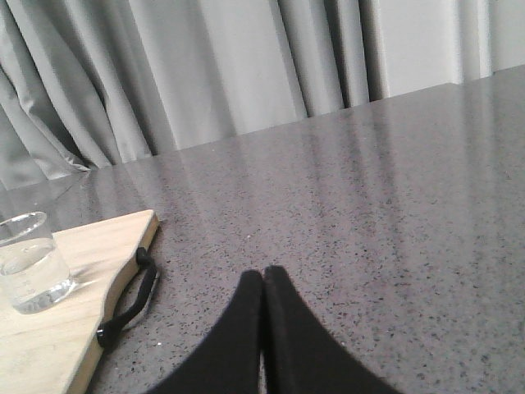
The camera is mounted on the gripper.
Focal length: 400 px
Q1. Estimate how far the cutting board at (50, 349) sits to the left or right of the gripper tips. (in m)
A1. left by 0.131 m

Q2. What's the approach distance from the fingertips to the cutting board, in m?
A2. approx. 0.101 m

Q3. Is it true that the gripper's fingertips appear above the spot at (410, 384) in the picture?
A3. yes

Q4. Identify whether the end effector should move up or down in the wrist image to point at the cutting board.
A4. down

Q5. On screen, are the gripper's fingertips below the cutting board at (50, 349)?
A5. no

